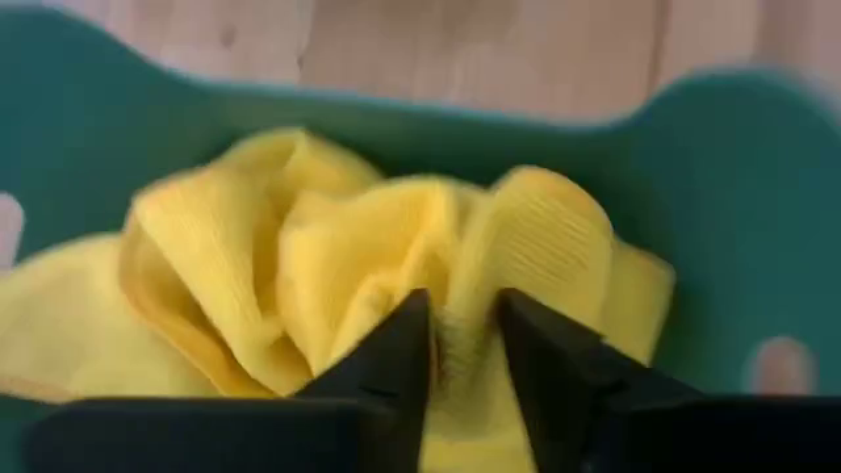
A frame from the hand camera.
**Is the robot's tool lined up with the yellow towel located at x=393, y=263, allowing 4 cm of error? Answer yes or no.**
yes

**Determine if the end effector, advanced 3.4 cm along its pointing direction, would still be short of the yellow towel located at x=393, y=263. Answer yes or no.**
no

